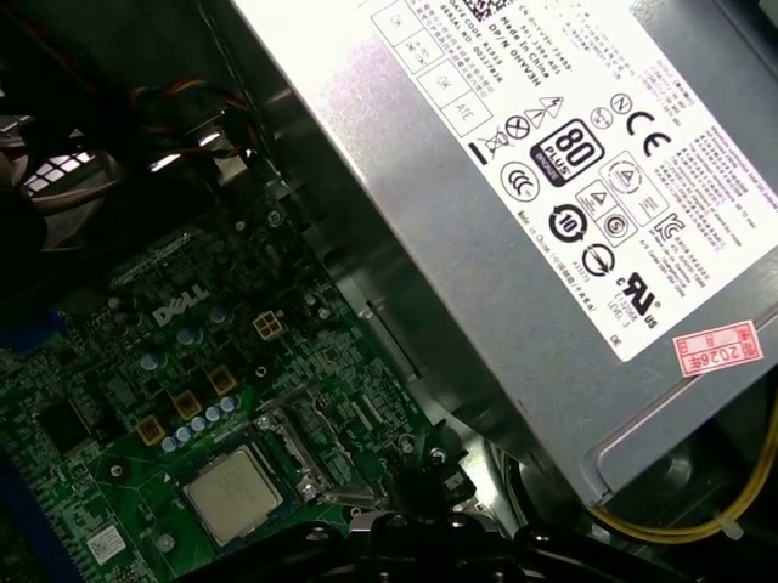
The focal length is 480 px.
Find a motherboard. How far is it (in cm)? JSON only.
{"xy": [209, 406], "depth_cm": 21.2}
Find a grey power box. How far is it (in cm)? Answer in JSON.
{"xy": [563, 158], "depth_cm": 8.6}
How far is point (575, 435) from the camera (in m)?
0.080
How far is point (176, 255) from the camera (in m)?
0.222
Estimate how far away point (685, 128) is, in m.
0.088
